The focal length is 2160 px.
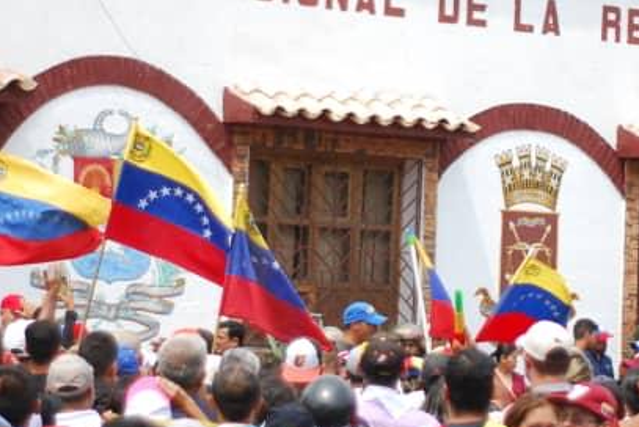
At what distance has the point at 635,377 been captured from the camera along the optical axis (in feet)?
34.7

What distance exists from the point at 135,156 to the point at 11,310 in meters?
3.35

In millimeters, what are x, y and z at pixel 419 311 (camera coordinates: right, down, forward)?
(828, 808, 17822)

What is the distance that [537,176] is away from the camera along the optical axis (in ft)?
62.0

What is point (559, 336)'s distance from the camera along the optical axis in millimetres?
8363

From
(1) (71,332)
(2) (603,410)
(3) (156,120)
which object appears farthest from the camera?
(3) (156,120)

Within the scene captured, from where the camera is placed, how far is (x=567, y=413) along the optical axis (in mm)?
7720

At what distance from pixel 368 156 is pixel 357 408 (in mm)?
9991

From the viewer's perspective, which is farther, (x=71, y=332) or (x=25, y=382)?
(x=71, y=332)

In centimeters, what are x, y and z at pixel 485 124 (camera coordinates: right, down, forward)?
(144, -77, 1870)

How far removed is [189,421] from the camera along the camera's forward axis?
722cm

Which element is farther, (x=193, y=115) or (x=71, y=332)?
(x=193, y=115)

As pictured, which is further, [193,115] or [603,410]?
[193,115]

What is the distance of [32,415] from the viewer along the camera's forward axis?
325 inches

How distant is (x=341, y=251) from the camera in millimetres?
18009

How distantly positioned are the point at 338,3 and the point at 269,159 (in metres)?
1.45

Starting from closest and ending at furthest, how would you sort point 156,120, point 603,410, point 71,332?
point 603,410 < point 71,332 < point 156,120

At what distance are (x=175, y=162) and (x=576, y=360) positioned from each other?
4.04 meters

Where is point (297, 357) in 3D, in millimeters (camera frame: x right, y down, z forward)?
(-104, 690, 10437)

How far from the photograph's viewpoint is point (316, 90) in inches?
704

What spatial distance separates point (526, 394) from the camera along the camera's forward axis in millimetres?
8042

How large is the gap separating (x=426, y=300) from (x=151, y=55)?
9.78 ft

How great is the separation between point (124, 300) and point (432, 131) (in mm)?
3020
